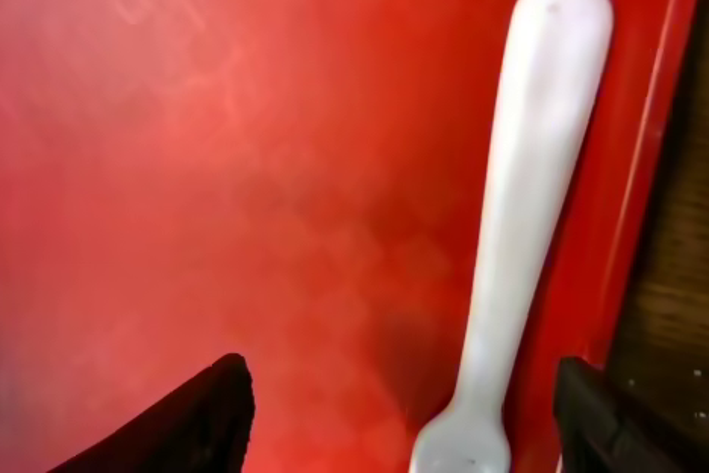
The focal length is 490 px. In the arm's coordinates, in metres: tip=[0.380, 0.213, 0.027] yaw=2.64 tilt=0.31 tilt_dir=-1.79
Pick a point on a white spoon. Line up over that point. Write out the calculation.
White spoon: at (555, 50)
Going straight down, the gripper lands at: (413, 315)
Offset right in the image ≈ 0.032 m
Offset up in the image ≈ 0.066 m
Image right, in the arm's axes = (cos(yaw), sin(yaw)) = (cos(2.64), sin(2.64)) = (-0.877, 0.481)
Image up, in the arm's axes = (-sin(yaw), cos(yaw)) = (-0.481, -0.877)
Move = offset right × image right + offset up × image up = 0.032 × (-0.877, 0.481) + 0.066 × (-0.481, -0.877) = (-0.060, -0.042) m
New position = tip + move = (0.380, 0.213) + (-0.060, -0.042) = (0.320, 0.171) m
Distance to move = √((-0.060)² + (-0.042)²) = 0.073 m
Already lined up (within 0.02 m)? 0.073 ≥ 0.02, so no
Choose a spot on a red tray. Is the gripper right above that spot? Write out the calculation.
Red tray: at (209, 88)
Going straight down, the gripper lands at: (413, 315)
Offset right in the image ≈ -0.053 m
Offset up in the image ≈ 0.059 m
Image right, in the arm's axes = (cos(yaw), sin(yaw)) = (cos(2.64), sin(2.64)) = (-0.877, 0.481)
Image up, in the arm's axes = (-sin(yaw), cos(yaw)) = (-0.481, -0.877)
Move = offset right × image right + offset up × image up = -0.053 × (-0.877, 0.481) + 0.059 × (-0.481, -0.877) = (0.018, -0.077) m
New position = tip + move = (0.380, 0.213) + (0.018, -0.077) = (0.398, 0.136) m
Distance to move = √(0.018² + (-0.077)²) = 0.079 m
Lined up (within 0.02 m)? 0.079 ≥ 0.02, so no
